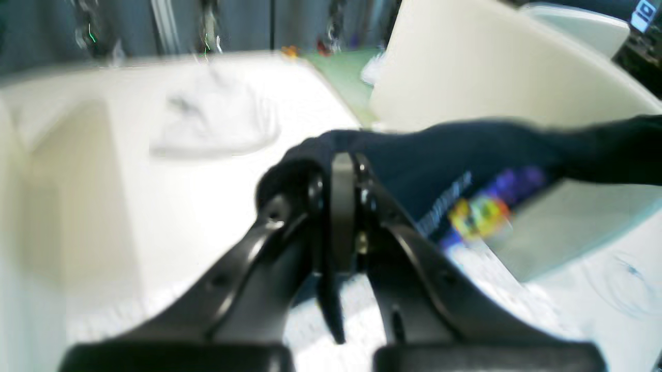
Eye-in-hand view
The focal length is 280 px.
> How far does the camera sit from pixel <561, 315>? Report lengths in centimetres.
52.2
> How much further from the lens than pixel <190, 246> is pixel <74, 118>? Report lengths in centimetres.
12.8
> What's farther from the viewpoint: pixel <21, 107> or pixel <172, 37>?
pixel <172, 37>
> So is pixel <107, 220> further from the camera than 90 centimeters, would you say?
no
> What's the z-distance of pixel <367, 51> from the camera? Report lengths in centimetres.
96.5
